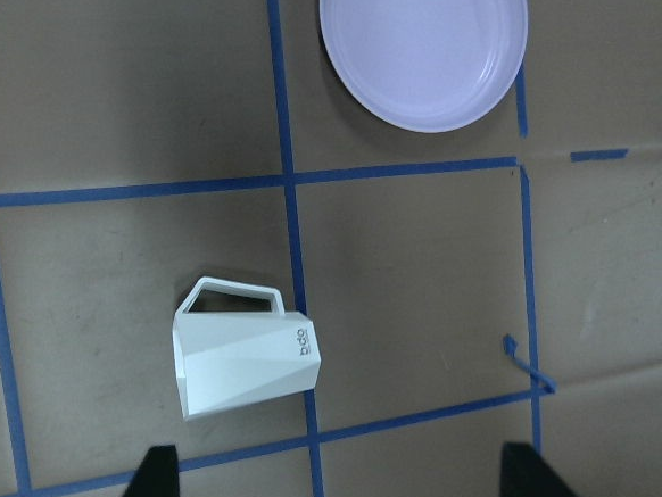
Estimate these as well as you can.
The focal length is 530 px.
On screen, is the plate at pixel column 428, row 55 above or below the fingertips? The plate at pixel column 428, row 55 appears above the fingertips in the image.
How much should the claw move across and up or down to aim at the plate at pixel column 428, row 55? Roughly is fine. Move 10 cm right and 21 cm up.
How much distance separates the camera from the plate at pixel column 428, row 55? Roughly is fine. It's about 48 cm away.
